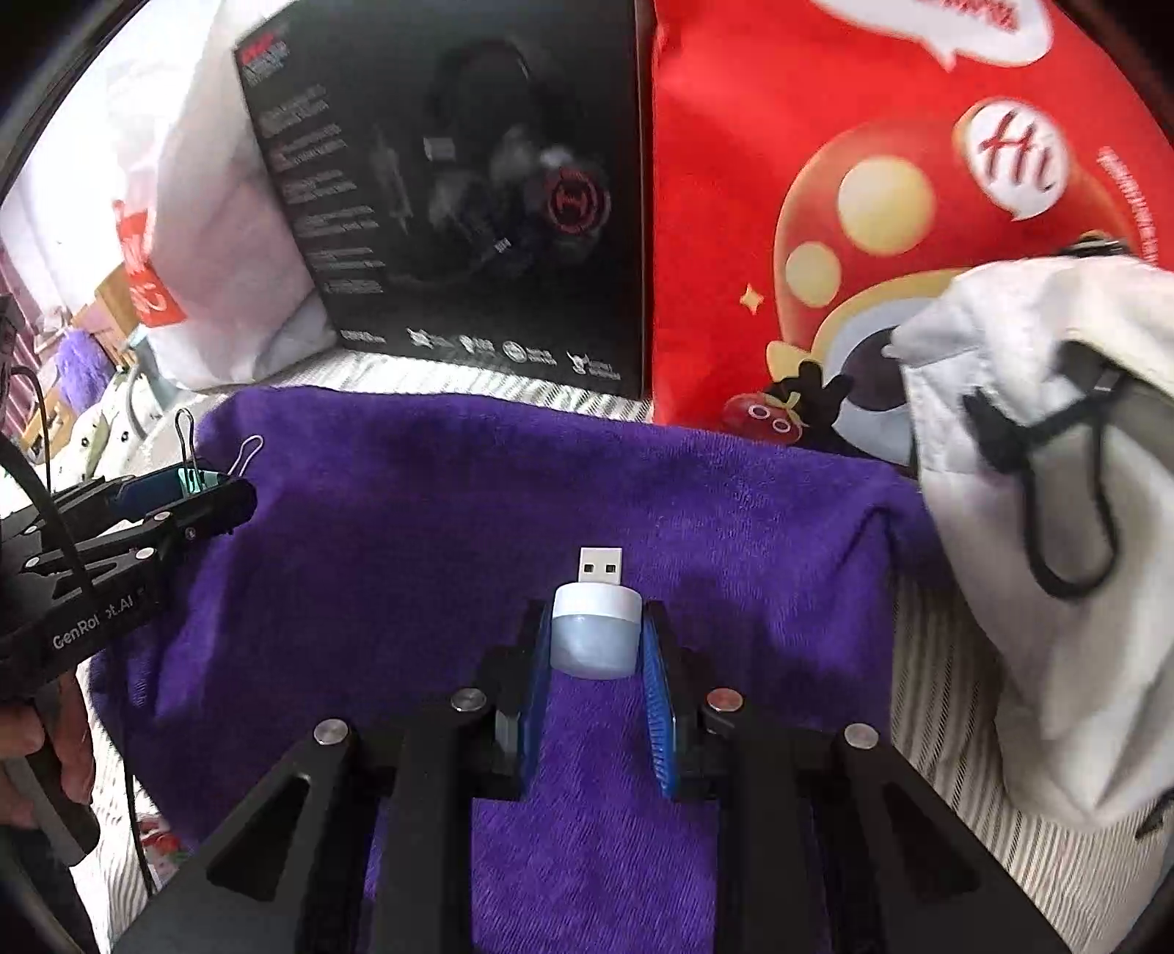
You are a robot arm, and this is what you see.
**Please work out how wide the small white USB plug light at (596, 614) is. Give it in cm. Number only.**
2.3

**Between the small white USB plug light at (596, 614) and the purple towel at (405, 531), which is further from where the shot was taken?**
purple towel

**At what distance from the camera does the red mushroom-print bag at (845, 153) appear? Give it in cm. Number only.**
7.7

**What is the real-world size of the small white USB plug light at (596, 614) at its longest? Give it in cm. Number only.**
3.5

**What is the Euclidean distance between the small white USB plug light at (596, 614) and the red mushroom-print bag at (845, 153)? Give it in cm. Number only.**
13.6

